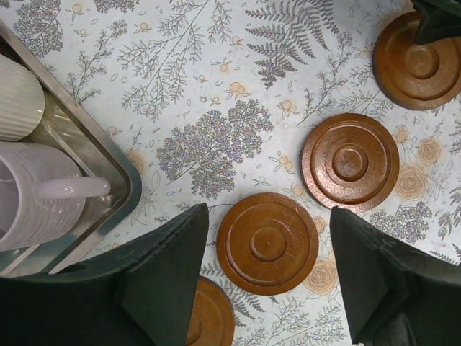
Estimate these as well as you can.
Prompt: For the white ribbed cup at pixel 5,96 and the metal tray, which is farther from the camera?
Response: the metal tray

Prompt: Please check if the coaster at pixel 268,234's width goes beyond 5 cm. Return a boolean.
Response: true

